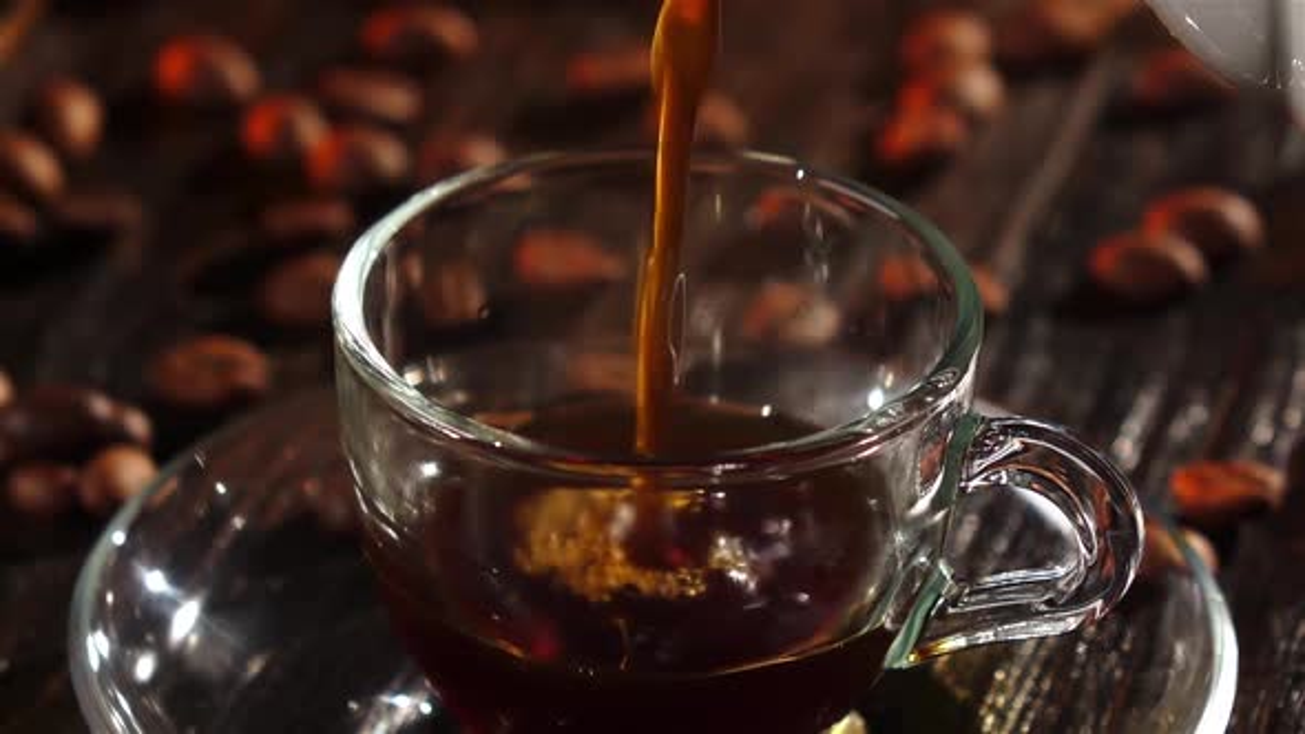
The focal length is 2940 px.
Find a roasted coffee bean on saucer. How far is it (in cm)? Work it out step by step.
Pixel: (211, 374)
Edge pixels: (147, 376), (270, 370)
Apparent size = sqrt((270 - 147)^2 + (376 - 370)^2) = 123 px
Actual size ≈ 1.4 cm
Depth = focal length * actual size / apparent size = 2940 * 1.4 / 123 = 33.5 cm
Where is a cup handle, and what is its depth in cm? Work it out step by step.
Pixel: (1029, 586)
Edge pixels: (905, 666), (1091, 449)
Apparent size = sqrt((1091 - 905)^2 + (666 - 449)^2) = 286 px
Actual size ≈ 2.5 cm
Depth = focal length * actual size / apparent size = 2940 * 2.5 / 286 = 25.7 cm
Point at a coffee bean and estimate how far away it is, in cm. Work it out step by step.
Pixel: (1146, 266)
Edge pixels: (1089, 264), (1206, 268)
Apparent size = sqrt((1206 - 1089)^2 + (268 - 264)^2) = 117 px
Actual size ≈ 1.4 cm
Depth = focal length * actual size / apparent size = 2940 * 1.4 / 117 = 35.2 cm
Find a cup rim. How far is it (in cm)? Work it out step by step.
Pixel: (677, 467)
Edge pixels: (332, 317), (974, 348)
Apparent size = sqrt((974 - 332)^2 + (348 - 317)^2) = 643 px
Actual size ≈ 5.4 cm
Depth = focal length * actual size / apparent size = 2940 * 5.4 / 643 = 24.7 cm
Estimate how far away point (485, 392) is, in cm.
30.0
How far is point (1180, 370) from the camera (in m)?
0.343
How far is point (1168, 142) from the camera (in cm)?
39.4
